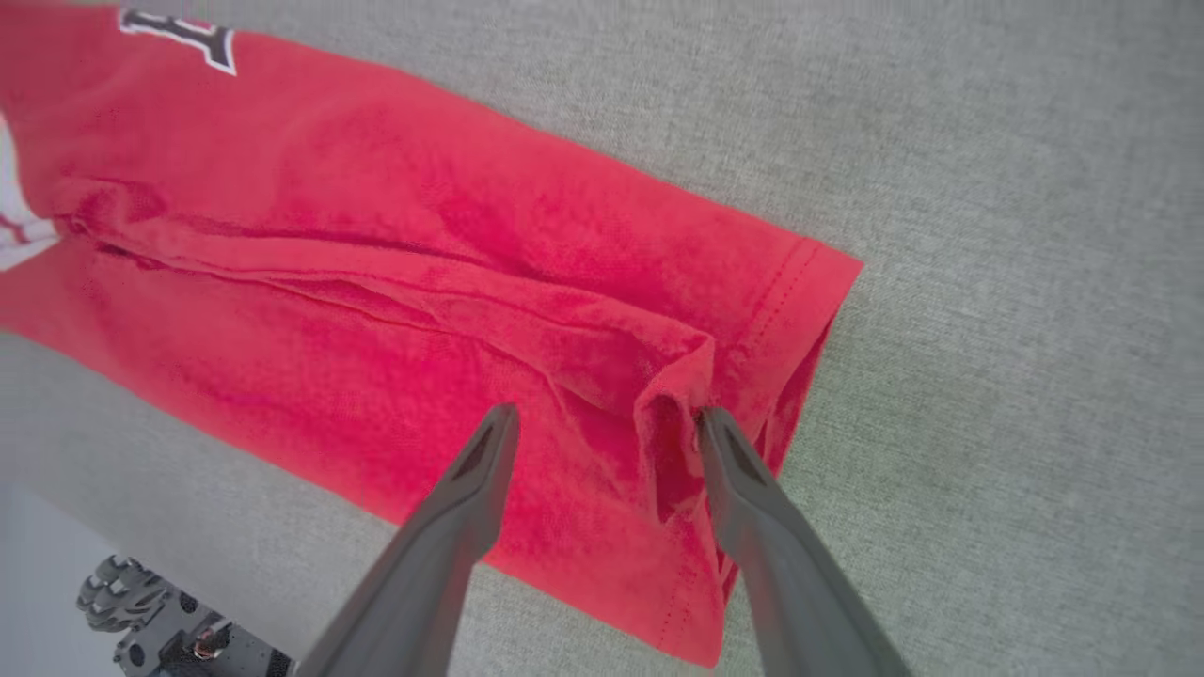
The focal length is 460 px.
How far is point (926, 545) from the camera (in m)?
0.130
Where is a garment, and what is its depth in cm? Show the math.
Position in the image: (344, 264)
Opposite edges: (300, 476), (456, 96)
Apparent size = sqrt((456 - 300)^2 + (476 - 96)^2) = 411 px
Real size: about 14.1 cm
Depth = focal length * real size / apparent size = 460 * 14.1 / 411 = 15.8 cm
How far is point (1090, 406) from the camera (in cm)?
12.3
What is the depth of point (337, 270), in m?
0.149
